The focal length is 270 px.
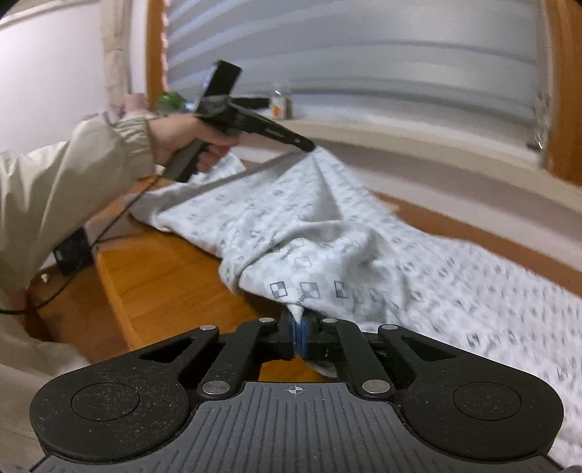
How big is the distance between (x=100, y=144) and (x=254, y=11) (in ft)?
1.943

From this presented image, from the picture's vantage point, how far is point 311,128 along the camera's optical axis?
1.473 feet

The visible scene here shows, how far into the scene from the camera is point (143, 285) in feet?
0.745

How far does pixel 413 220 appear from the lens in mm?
351

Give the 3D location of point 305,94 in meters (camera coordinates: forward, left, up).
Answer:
(0.556, -0.021, 0.338)

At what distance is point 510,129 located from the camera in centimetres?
30.2

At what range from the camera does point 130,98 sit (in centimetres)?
78.2

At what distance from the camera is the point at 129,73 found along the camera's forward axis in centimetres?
118.0

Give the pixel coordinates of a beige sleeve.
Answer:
(73,175)

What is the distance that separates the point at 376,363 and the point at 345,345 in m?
0.013

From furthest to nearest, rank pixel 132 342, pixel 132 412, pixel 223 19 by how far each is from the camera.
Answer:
pixel 223 19 > pixel 132 342 > pixel 132 412

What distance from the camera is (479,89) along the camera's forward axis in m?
0.309

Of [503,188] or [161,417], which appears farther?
[503,188]

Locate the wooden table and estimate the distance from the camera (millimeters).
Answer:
[164, 276], 239 millimeters

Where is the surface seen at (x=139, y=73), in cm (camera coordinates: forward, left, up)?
(110.9, 86.0, 93.8)

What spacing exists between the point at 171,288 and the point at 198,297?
32mm

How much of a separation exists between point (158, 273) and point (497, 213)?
43.3cm

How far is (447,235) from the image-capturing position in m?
0.313

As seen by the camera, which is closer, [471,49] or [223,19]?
[471,49]
